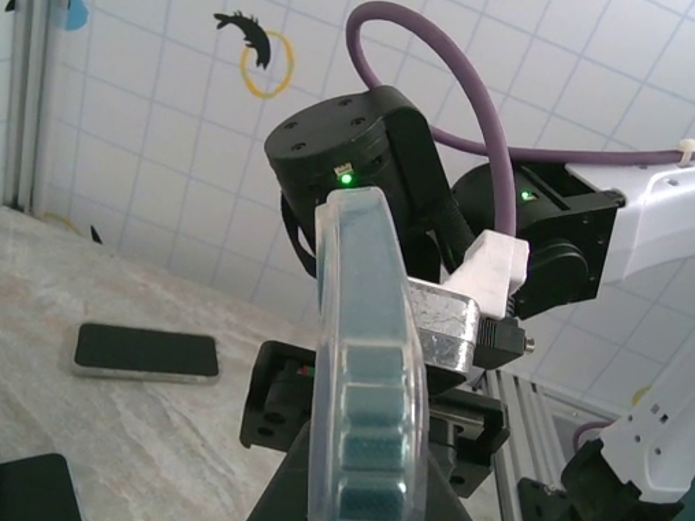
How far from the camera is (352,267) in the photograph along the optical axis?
0.079 m

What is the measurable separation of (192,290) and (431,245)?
0.509 meters

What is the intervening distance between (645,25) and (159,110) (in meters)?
0.602

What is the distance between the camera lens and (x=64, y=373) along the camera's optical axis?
521 millimetres

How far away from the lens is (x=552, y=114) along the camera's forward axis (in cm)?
65.6

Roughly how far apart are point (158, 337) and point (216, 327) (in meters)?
0.084

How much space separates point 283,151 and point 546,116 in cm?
52.4

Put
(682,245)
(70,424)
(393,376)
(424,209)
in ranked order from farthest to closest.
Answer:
(70,424) > (682,245) > (424,209) > (393,376)

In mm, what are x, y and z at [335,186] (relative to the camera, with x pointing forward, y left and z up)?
(224, 5, 31)

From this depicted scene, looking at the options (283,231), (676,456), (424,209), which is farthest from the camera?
(283,231)

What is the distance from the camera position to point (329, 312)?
7.2 cm

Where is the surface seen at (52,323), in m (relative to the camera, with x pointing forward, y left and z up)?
(0.573, 0.317, -0.068)

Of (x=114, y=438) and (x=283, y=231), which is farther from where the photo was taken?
(x=283, y=231)

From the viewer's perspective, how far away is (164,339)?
0.596m

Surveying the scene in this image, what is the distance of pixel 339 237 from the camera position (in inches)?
3.41

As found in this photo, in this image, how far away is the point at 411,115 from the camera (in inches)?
8.96

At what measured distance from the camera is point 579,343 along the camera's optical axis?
773 millimetres

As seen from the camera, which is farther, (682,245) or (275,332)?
(275,332)

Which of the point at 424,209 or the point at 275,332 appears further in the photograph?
the point at 275,332

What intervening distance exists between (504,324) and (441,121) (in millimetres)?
560

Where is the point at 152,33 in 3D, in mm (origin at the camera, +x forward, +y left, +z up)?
(671, 244, 285)

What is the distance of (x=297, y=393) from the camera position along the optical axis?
195mm

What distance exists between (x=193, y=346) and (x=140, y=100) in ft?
1.121
